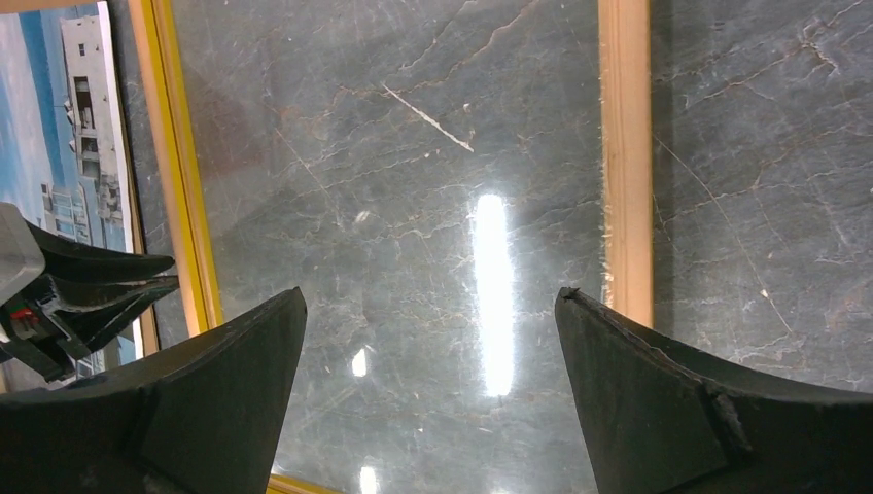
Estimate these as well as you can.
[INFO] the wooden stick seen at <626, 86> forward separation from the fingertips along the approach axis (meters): 0.09
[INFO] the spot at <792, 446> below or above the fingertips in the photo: below
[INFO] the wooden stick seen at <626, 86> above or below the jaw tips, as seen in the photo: above
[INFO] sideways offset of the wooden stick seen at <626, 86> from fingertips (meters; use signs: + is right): 0.08
